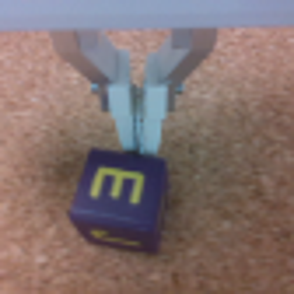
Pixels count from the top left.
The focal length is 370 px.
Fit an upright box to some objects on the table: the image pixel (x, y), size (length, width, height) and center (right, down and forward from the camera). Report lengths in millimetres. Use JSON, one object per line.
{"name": "purple cube", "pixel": [120, 197], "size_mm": [58, 36, 38], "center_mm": [-7, 17, 175]}

